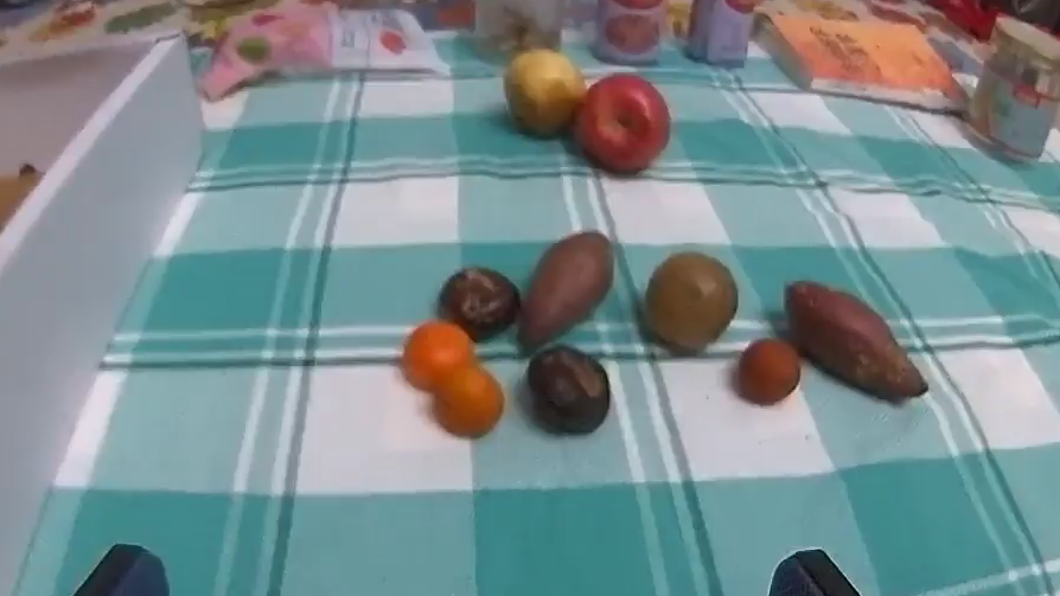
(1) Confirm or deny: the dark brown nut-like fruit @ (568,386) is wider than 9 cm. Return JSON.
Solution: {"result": false}
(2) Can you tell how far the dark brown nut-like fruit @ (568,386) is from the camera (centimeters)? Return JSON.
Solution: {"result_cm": 31.6}
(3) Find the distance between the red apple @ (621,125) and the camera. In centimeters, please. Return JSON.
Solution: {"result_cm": 47.6}
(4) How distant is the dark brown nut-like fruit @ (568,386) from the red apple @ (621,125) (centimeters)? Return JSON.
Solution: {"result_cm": 24.0}
